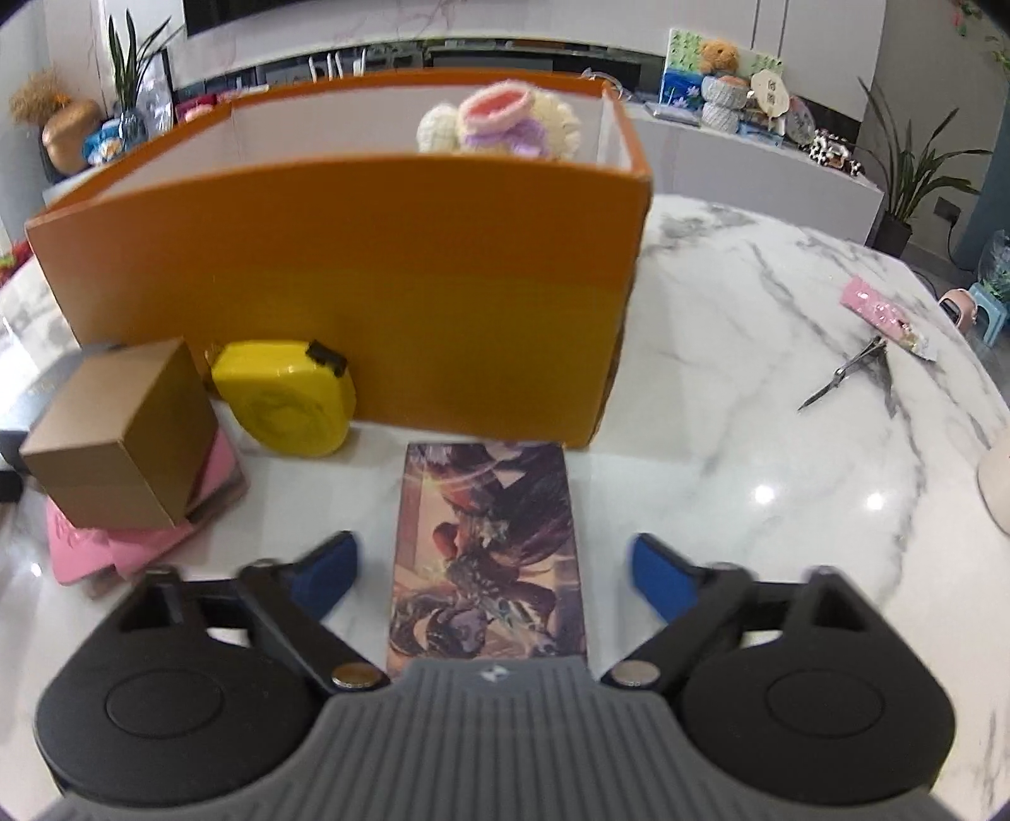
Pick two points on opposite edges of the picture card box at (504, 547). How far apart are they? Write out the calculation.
Actual size ~ 5.0 cm
Edge pixels: (394, 558), (575, 541)
Apparent size = sqrt((575 - 394)**2 + (558 - 541)**2) = 182 px
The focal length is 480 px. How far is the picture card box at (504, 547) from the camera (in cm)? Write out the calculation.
Depth = focal length * actual size / apparent size = 480 * 5.0 / 182 = 13.2 cm
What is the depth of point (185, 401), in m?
0.148
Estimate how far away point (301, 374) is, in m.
0.156
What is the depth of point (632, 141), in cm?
15.1
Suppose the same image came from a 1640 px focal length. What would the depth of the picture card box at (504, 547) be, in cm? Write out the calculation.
Depth = focal length * actual size / apparent size = 1640 * 5.0 / 182 = 45.1 cm
